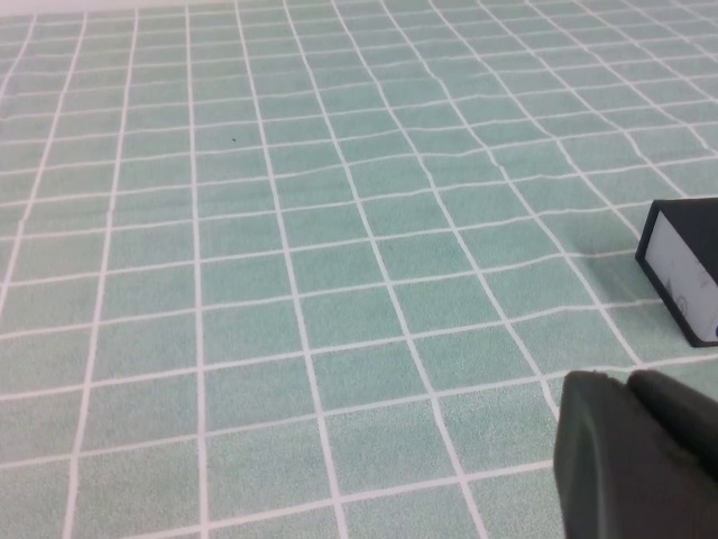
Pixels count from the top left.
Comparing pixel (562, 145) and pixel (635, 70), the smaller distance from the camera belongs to pixel (562, 145).
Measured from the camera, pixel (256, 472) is 27.5 cm away.
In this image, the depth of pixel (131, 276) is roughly 37.6 cm.
